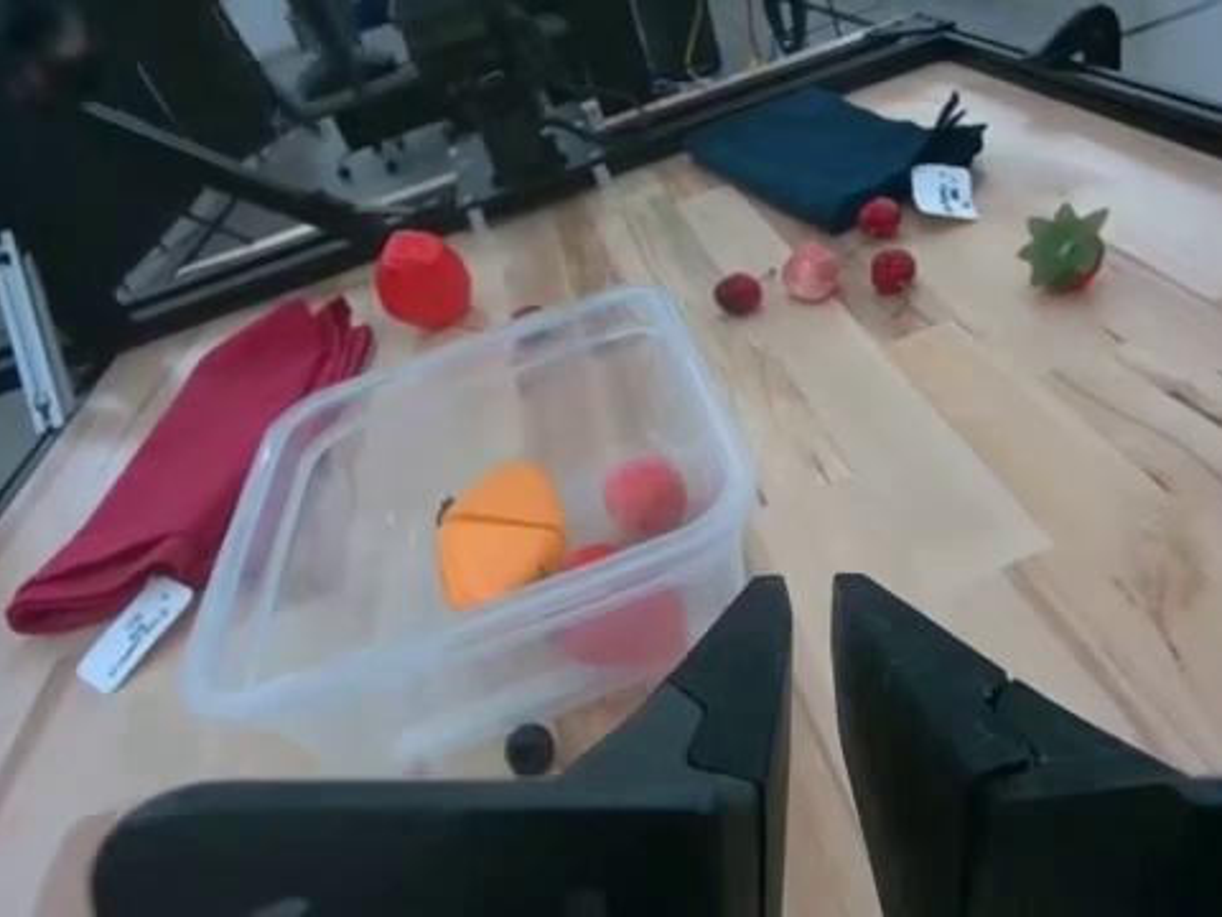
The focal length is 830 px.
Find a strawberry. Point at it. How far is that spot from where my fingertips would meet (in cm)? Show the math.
Where the fingertips would meet: pixel (811, 603), depth ~ 10.9 cm
Strawberry: pixel (1065, 245), depth ~ 37.1 cm
Ahead = object depth - fingertip depth = 37.1 - 10.9 = 26.2 cm
Right of the fingertips ~ 14.0 cm
Down from the fingertips ~ -11.6 cm
Distance = sqrt(ahead**2 + right**2 + down**2) = sqrt(26.2**2 + 14.0**2 + (-11.6)**2) = 31.9 cm
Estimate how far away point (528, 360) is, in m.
0.347
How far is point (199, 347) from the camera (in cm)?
62.5
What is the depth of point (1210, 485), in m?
0.278
